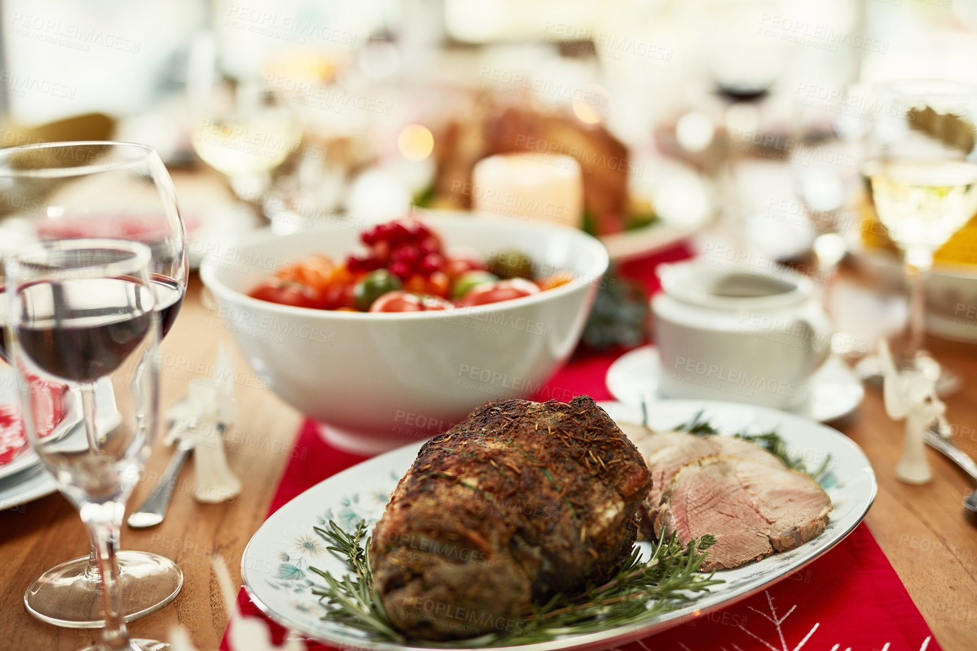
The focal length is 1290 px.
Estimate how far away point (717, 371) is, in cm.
89.7
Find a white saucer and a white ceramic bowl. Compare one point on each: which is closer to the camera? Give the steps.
White saucer: pixel (818, 407), depth ≈ 90.5 cm
White ceramic bowl: pixel (414, 346), depth ≈ 80.2 cm
Depths: 80.2 < 90.5
Answer: white ceramic bowl
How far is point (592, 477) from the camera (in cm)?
64.7
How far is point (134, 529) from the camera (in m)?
0.768
